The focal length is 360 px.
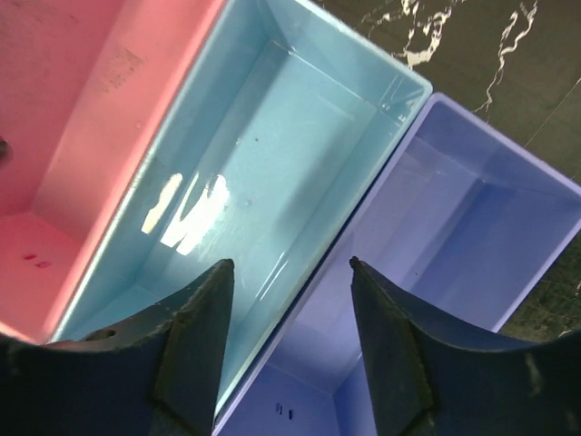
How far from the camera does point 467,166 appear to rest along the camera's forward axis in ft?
0.611

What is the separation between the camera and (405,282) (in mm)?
206

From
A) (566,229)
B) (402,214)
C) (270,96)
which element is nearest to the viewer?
(566,229)

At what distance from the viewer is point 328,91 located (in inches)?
7.13

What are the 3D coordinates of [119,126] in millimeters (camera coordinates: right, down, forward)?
(-93, -51, 188)

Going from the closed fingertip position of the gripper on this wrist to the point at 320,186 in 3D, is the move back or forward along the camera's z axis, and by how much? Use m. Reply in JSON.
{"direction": "forward", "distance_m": 0.044}

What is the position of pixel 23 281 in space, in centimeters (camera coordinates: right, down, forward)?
(-12.2, 2.7, 15.9)

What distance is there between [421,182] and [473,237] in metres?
0.042

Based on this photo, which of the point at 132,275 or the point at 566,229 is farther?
the point at 132,275

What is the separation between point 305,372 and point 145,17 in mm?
220

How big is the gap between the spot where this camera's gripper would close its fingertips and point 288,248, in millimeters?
50

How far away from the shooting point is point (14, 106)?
0.160 meters

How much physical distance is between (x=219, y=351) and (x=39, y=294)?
9.4 cm

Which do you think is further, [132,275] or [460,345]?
[132,275]

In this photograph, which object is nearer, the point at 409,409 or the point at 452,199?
the point at 409,409

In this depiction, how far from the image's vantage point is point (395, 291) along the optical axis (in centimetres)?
10.7

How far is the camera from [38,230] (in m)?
0.191

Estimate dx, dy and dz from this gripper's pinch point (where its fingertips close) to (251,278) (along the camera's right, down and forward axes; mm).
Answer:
(-23, 13, 57)

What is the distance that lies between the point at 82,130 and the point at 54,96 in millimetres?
21

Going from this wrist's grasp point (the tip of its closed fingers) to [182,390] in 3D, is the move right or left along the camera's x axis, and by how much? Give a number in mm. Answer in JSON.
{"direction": "left", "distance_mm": 25}

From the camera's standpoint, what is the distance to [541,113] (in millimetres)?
186

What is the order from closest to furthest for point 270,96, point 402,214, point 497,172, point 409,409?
point 409,409, point 497,172, point 270,96, point 402,214

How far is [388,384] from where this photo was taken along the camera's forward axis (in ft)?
0.301

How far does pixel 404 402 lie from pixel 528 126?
0.571 ft

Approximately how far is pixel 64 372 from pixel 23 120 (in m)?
0.170

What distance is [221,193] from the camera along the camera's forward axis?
0.195 m

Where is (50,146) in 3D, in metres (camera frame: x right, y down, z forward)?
(-0.130, -0.040, 0.187)
